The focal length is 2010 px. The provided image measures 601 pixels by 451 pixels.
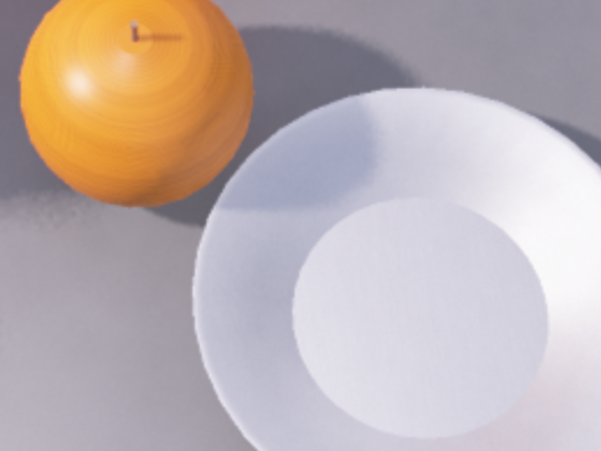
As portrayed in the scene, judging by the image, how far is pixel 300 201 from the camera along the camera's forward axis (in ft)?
2.283

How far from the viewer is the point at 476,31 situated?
0.738 metres

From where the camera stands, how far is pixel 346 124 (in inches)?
27.56

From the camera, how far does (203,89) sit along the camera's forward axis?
25.58 inches

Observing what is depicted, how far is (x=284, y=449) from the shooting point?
25.64 inches

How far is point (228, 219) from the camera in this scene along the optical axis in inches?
26.85
